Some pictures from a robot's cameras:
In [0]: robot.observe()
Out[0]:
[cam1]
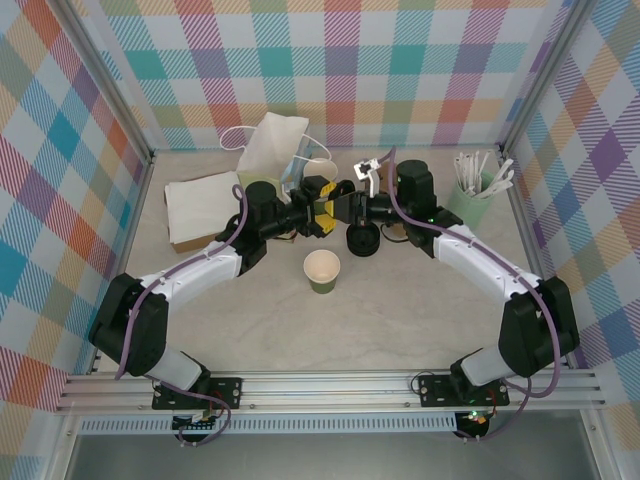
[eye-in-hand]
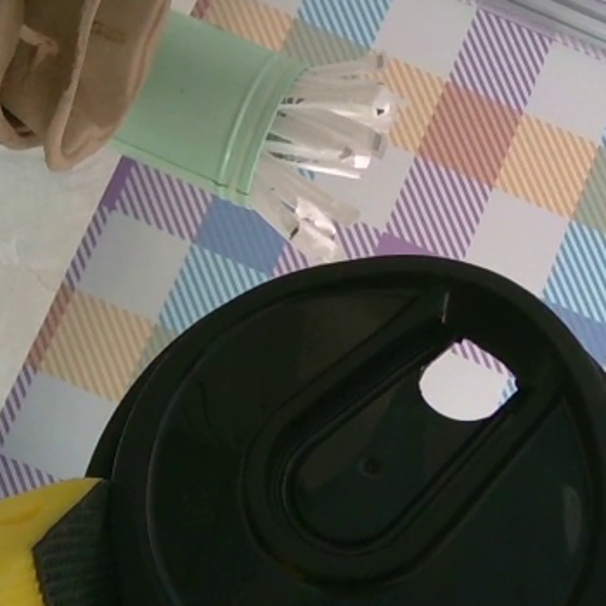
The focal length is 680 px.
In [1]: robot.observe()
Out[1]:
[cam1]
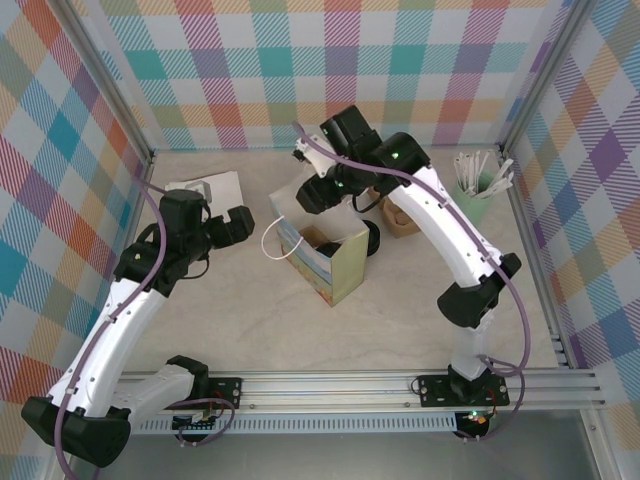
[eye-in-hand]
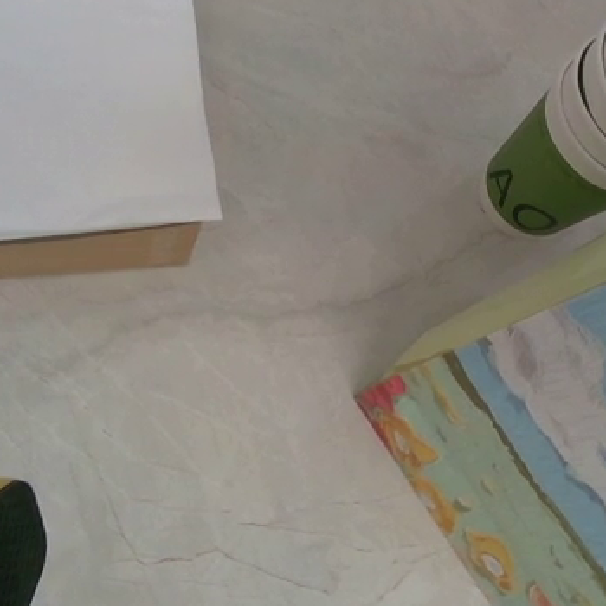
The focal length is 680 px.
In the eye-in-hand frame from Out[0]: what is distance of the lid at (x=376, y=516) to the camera approx. 9.3 cm
